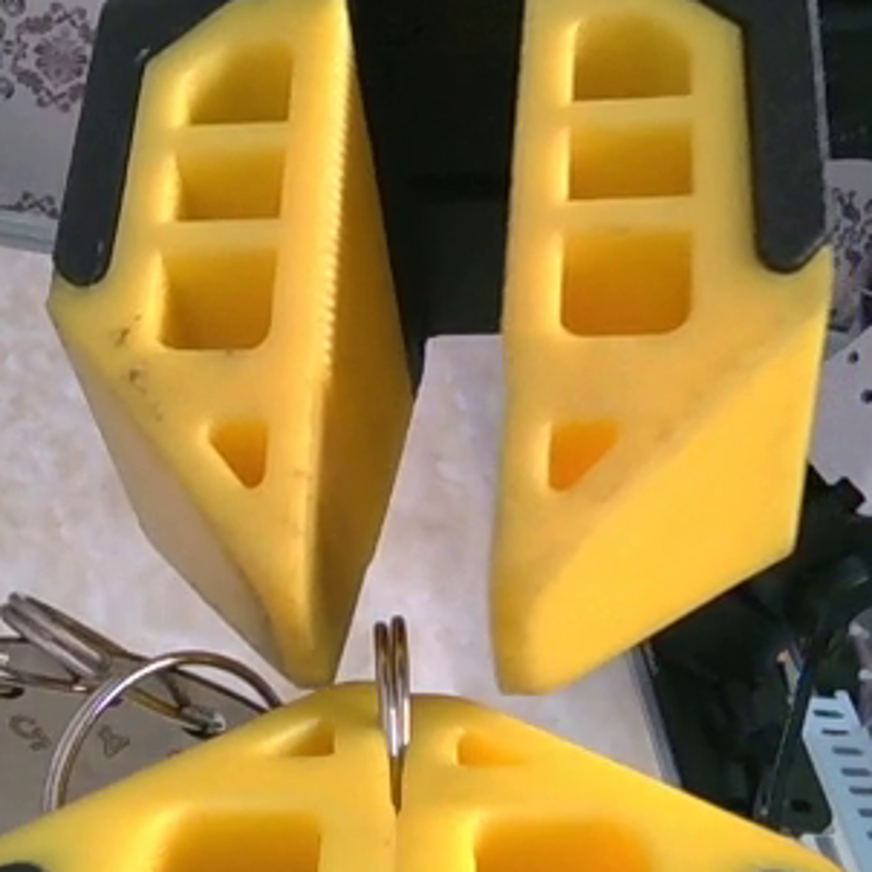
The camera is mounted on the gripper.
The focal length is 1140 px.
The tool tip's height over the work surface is 13.7 inches.
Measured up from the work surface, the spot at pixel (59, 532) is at 0.0 inches.
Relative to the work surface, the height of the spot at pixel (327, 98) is 14.9 inches.
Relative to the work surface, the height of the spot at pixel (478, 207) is 13.9 inches.
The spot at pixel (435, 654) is 0.0 inches above the work surface.
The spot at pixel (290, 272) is 14.6 inches above the work surface.
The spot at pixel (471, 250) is 13.6 inches above the work surface.
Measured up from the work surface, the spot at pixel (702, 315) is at 15.1 inches.
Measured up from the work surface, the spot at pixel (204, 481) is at 14.2 inches.
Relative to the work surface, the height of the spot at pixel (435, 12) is 14.8 inches.
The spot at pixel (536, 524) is 14.6 inches above the work surface.
